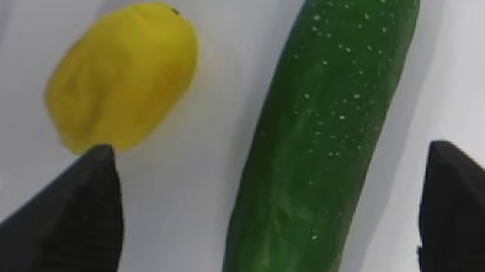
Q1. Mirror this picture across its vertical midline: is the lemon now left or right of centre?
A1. right

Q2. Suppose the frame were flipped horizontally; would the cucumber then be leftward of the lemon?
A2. yes

